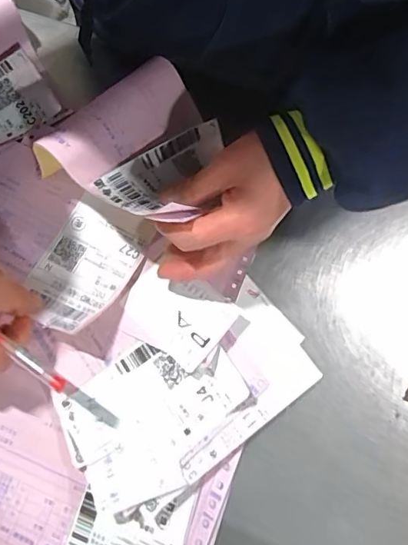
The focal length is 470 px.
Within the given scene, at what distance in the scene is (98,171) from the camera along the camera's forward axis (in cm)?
34.2

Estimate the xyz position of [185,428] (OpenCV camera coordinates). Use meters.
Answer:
(-0.018, 0.108, 0.392)

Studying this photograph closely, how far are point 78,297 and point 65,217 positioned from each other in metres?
0.078

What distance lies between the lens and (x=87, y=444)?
37.7cm

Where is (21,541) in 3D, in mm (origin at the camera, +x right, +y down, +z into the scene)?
(-127, 174, 360)

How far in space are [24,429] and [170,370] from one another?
0.121 meters

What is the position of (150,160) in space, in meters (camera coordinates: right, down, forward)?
(-0.044, -0.092, 0.368)

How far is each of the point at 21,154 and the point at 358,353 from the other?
340 mm

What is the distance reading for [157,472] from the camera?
37.6 centimetres

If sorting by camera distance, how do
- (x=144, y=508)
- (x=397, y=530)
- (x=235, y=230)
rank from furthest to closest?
(x=397, y=530)
(x=144, y=508)
(x=235, y=230)

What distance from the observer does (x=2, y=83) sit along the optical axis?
0.419 m

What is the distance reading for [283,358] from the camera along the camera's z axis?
0.419 metres

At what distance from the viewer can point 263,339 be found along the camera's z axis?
16.48 inches

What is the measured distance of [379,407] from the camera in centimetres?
42.9

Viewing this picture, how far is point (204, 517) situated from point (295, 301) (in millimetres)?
171

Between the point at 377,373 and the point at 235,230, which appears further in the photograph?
the point at 377,373

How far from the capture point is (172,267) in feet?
1.241

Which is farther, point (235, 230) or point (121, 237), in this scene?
point (121, 237)

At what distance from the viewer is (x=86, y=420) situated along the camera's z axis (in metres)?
0.382

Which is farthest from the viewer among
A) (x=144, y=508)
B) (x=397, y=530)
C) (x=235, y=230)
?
(x=397, y=530)

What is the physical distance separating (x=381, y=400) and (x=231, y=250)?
17.9cm

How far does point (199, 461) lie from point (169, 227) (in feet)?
0.562
